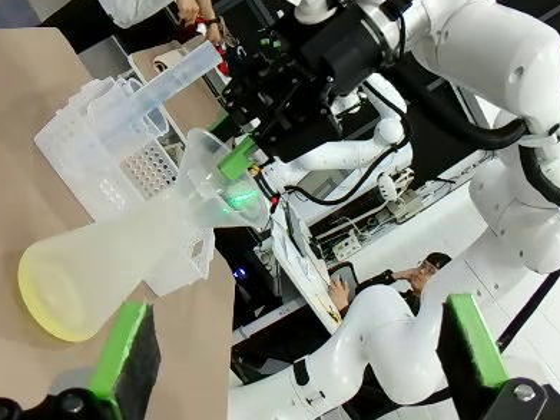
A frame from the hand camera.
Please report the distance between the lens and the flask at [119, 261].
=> 17.0 inches.
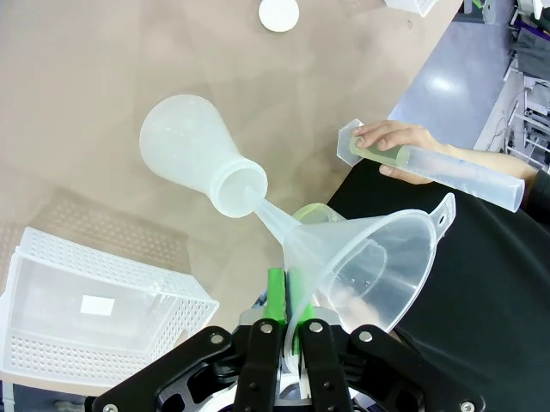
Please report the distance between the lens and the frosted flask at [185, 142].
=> 10.7 inches.
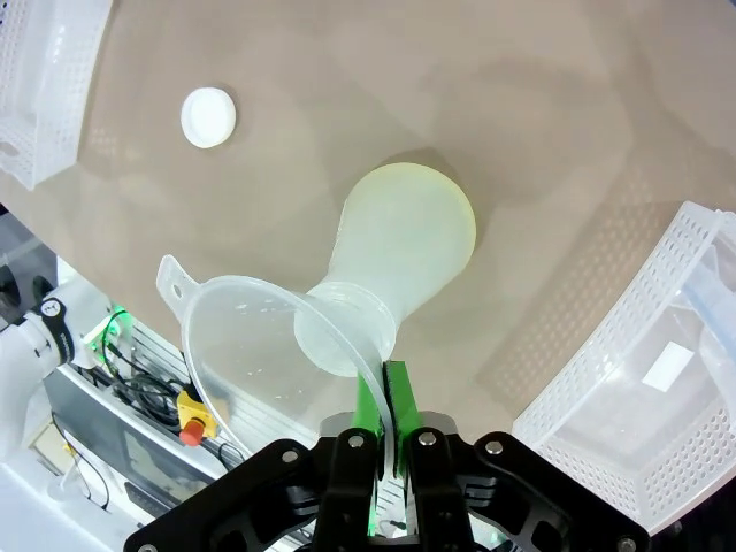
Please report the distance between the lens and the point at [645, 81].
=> 9.0 inches.
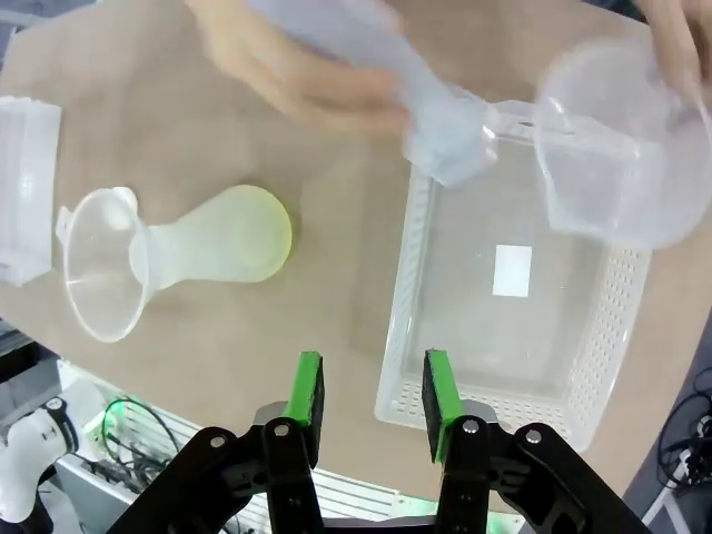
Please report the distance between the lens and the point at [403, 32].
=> 13.8 inches.
